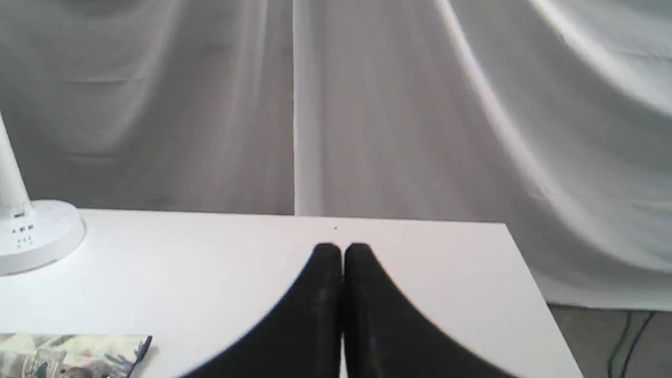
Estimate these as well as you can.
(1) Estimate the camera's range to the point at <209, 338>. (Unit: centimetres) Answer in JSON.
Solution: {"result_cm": 54}
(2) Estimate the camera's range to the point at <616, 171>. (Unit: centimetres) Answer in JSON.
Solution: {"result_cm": 152}
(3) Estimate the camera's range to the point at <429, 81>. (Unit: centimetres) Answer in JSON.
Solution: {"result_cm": 141}
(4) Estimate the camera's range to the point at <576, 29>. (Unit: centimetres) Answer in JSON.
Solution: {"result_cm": 137}
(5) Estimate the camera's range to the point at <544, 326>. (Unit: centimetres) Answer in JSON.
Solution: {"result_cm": 56}
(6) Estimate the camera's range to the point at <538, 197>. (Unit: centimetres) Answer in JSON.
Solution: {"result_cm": 153}
